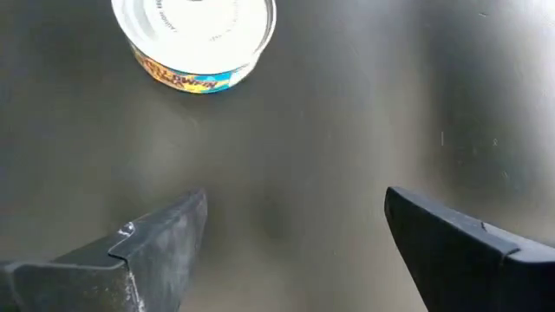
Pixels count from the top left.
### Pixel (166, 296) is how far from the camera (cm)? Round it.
Roughly 8 centimetres.

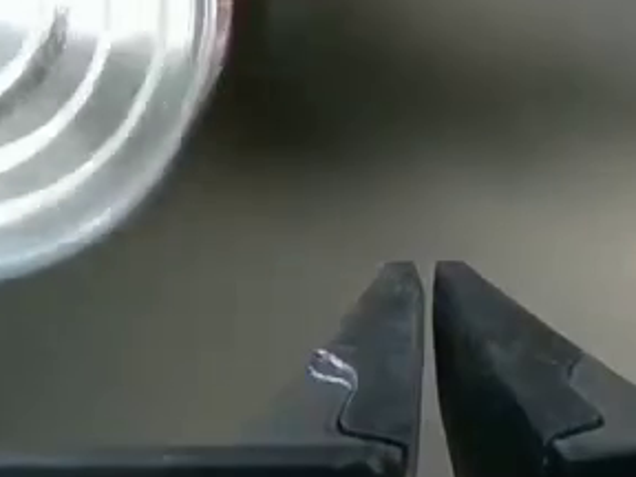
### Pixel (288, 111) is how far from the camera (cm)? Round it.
Roughly 14 centimetres.

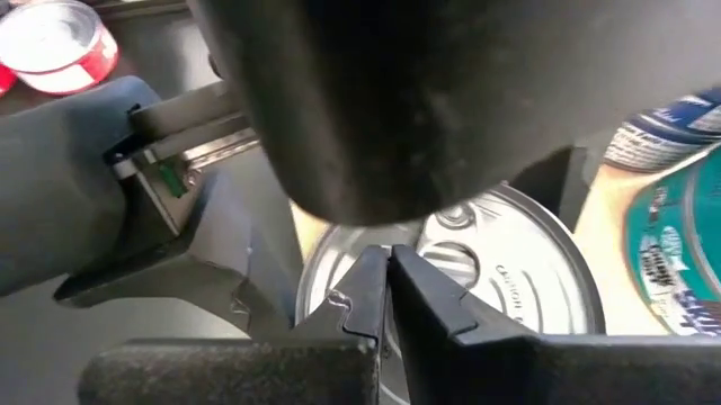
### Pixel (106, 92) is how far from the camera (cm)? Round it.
Roughly 9 centimetres.

